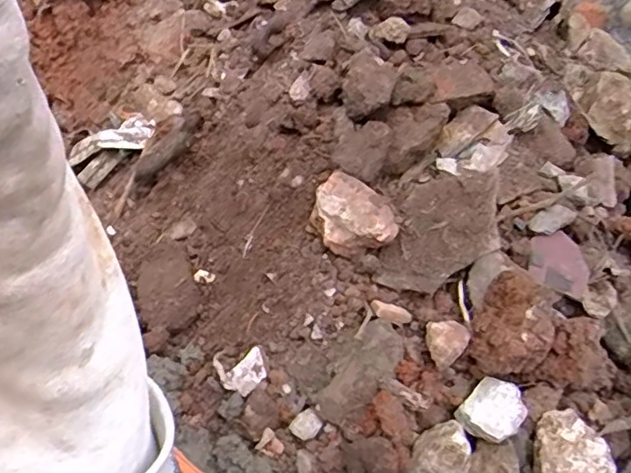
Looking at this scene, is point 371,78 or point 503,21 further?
point 503,21

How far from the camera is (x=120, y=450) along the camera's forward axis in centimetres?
24.7

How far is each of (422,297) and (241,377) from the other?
0.18m

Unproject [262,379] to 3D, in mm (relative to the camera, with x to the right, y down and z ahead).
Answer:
(-46, 124, 524)

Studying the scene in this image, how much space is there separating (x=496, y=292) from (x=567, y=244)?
0.325 feet

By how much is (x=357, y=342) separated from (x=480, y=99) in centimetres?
28.5

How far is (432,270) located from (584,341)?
5.12 inches

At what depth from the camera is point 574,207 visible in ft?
1.88

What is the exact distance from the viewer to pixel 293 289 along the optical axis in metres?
0.55

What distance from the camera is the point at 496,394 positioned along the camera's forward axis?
1.598ft

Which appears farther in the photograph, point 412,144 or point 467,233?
point 412,144

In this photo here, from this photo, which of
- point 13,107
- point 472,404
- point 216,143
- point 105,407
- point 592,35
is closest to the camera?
point 13,107

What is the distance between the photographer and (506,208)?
57.0 cm

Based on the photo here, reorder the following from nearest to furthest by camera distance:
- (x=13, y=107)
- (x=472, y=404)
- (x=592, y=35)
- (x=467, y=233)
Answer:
(x=13, y=107) → (x=472, y=404) → (x=467, y=233) → (x=592, y=35)

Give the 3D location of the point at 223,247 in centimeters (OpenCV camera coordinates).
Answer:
(-9.9, 1.2, 64.6)

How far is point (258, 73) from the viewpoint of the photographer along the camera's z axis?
0.71m

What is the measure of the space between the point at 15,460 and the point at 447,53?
0.57 m

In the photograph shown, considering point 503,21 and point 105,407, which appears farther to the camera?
point 503,21

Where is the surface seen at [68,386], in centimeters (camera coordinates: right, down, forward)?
(-9.5, 5.8, 22.9)

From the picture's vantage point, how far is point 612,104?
708 mm

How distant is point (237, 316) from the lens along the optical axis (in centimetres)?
58.6

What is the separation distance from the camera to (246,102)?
69.0cm

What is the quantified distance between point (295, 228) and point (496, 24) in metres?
0.35
